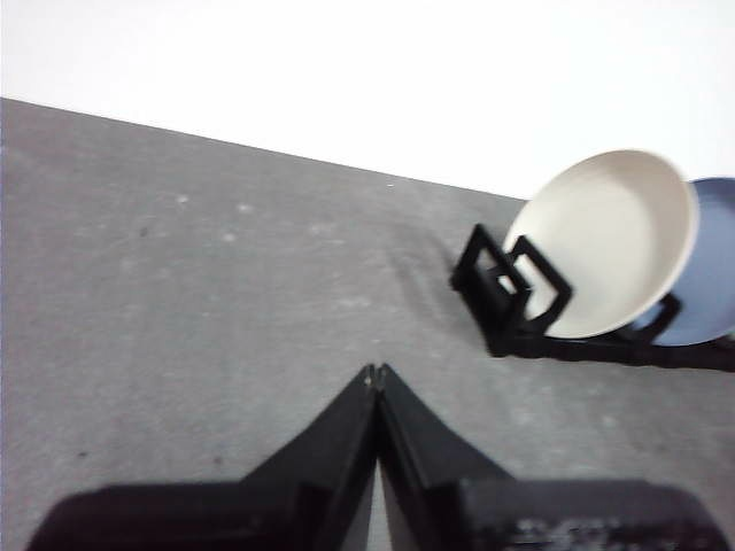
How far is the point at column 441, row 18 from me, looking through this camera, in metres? The camera is 0.694 metres from the point at column 441, row 18.
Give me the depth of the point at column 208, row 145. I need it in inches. Close to 27.4 inches.
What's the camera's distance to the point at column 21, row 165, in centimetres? 51.6 centimetres, roughly.
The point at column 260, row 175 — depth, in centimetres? I'd estimate 66.6 centimetres.
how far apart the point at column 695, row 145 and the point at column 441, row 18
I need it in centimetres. Close to 52.6 centimetres.
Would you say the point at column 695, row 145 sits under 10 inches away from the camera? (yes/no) no
